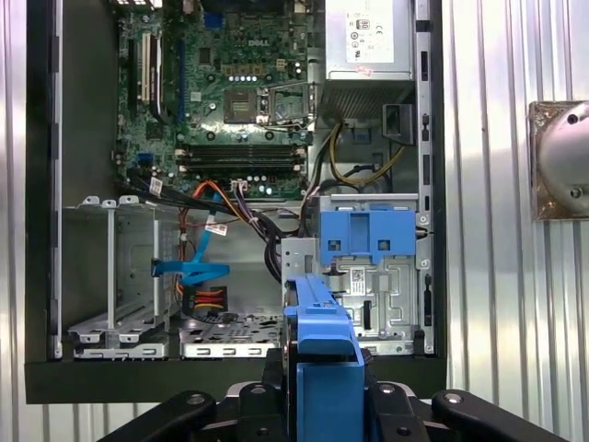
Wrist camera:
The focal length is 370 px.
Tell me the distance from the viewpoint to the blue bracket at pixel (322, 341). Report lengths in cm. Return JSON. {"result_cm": 11.8}
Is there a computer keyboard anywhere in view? No, there isn't one.
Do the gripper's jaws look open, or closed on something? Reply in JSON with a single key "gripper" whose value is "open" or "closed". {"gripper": "closed"}
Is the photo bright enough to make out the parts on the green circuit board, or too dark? Bright enough
